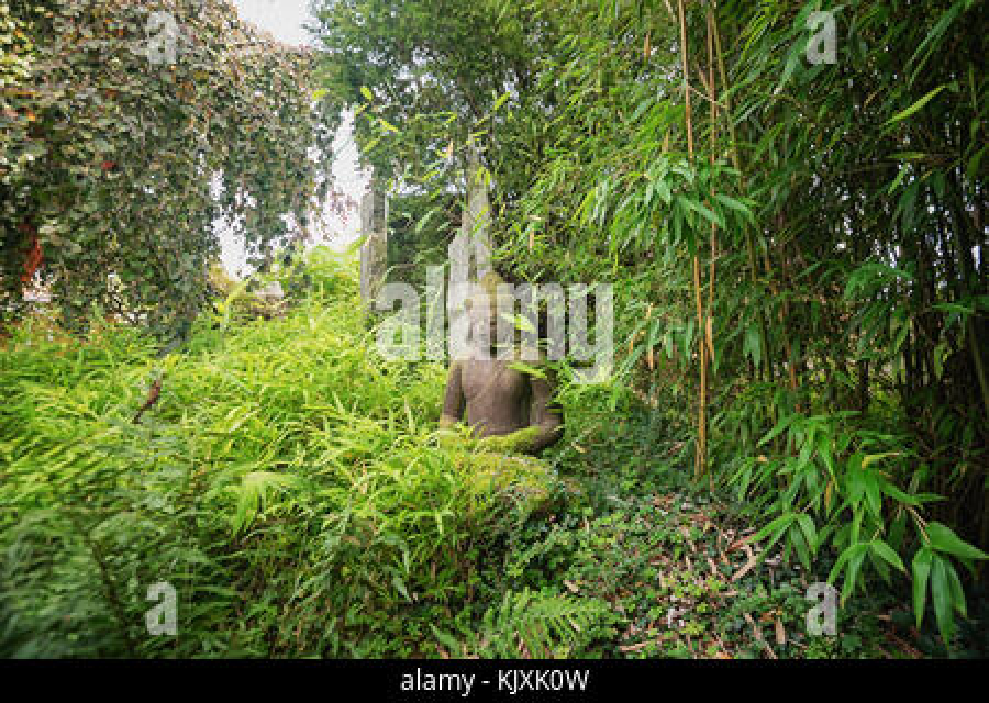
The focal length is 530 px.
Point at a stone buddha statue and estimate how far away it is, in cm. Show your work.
Position in the image: (499, 383)
Endpoints: (482, 280), (519, 451)
Apparent size = √((519 - 482)² + (451 - 280)²) = 175 px
Real size ≈ 85.0 cm
Depth = focal length · real size / apparent size = 530 · 85.0 / 175 = 257.4 cm
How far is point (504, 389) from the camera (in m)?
2.550
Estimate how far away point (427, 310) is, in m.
3.483
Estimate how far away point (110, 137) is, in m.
2.514
